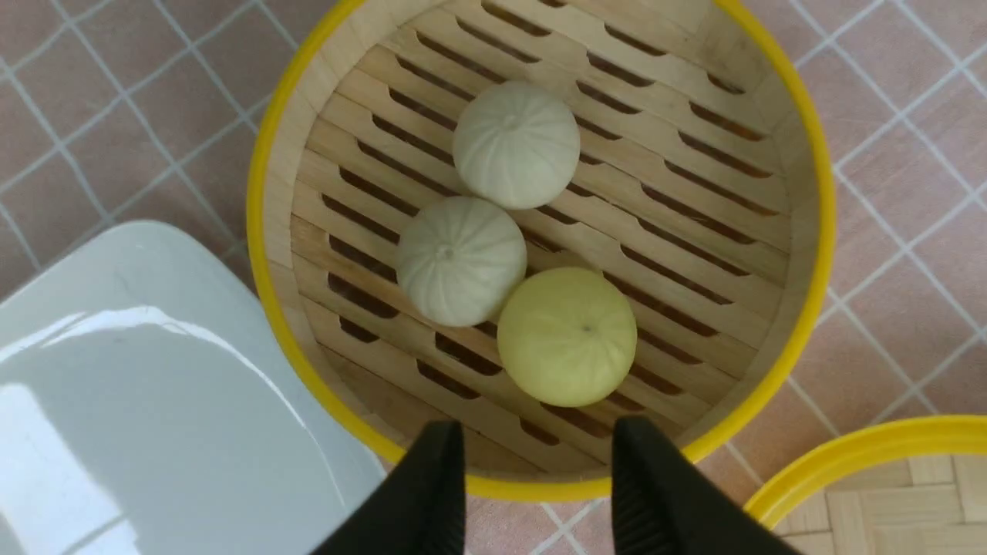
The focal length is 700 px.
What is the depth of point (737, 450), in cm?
31.2
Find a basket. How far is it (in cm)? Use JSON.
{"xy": [694, 209], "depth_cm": 30.2}
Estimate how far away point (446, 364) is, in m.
0.30
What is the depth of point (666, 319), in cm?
29.4
